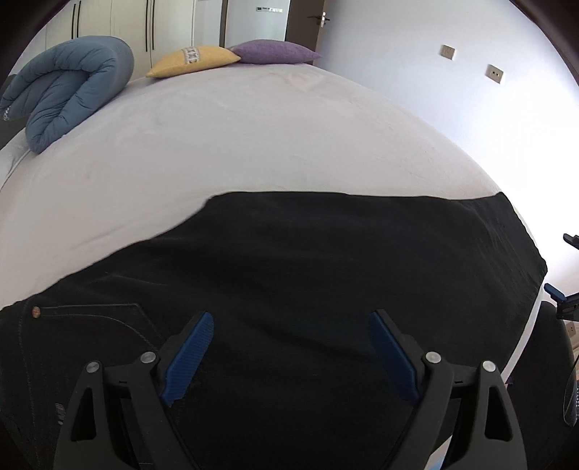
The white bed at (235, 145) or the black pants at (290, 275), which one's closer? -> black pants
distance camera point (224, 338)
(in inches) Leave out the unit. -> 5.1
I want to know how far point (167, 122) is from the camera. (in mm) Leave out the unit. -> 330
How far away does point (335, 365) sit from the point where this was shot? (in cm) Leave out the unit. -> 12.7
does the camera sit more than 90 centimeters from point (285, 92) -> Nope.
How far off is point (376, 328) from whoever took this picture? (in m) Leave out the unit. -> 0.100
